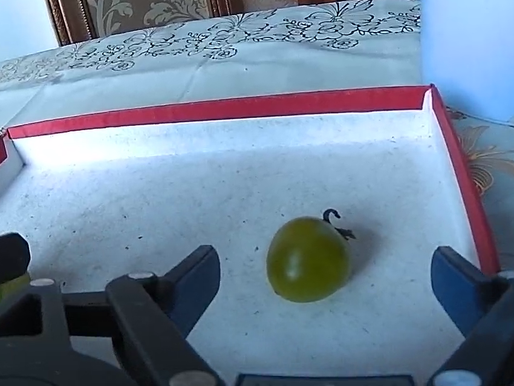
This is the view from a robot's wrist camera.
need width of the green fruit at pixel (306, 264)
roughly 34 mm
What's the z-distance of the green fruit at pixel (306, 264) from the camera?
roughly 167 mm
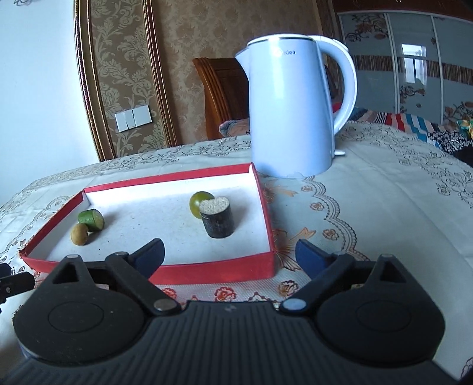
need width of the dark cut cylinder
roughly 32 mm
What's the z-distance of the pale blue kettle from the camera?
roughly 321 mm
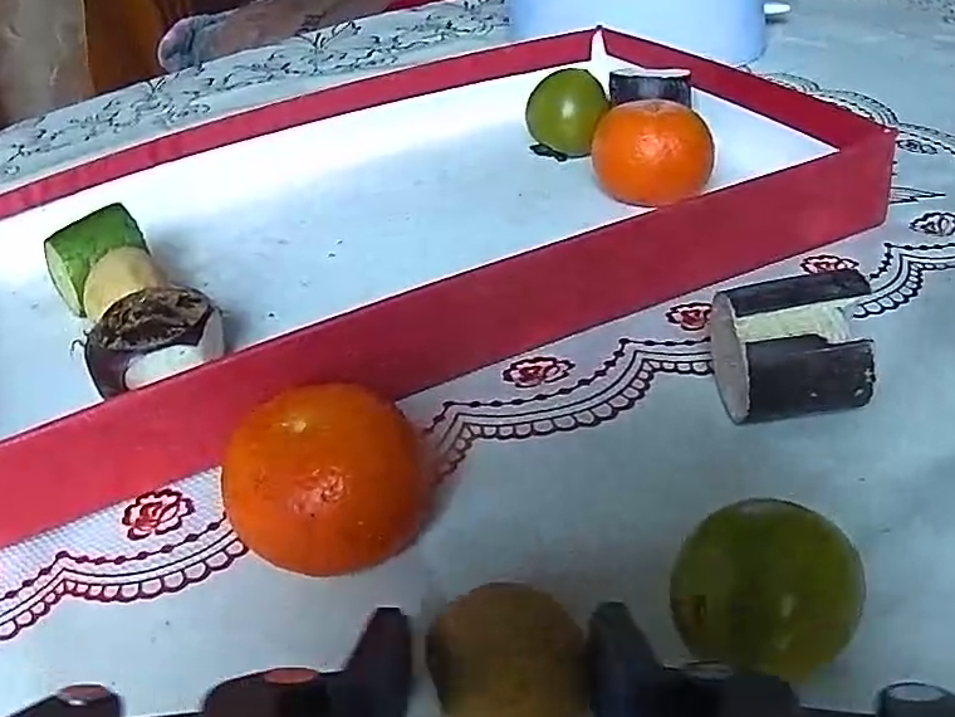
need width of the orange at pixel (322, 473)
roughly 43 mm
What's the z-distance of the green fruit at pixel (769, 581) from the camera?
roughly 149 mm
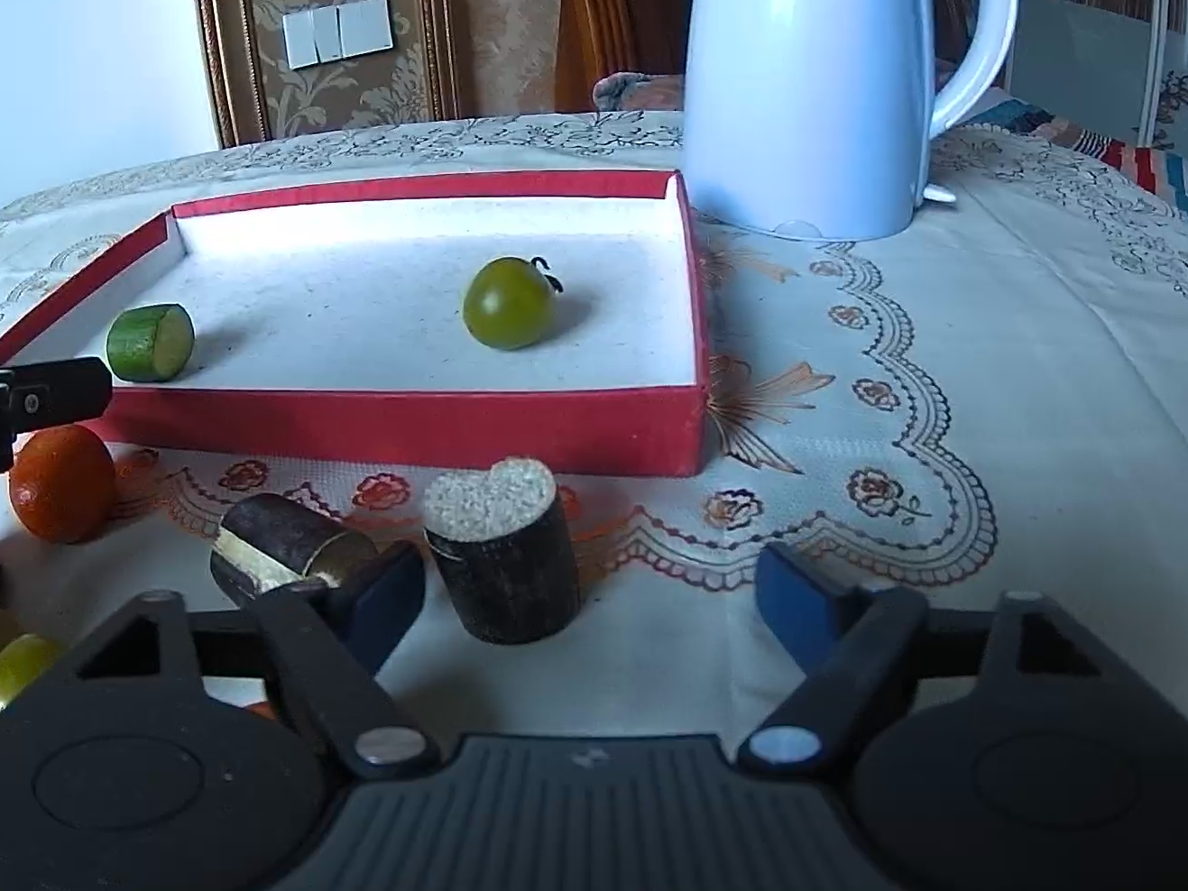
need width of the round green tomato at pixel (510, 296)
roughly 33 mm
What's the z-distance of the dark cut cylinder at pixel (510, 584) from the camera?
roughly 144 mm
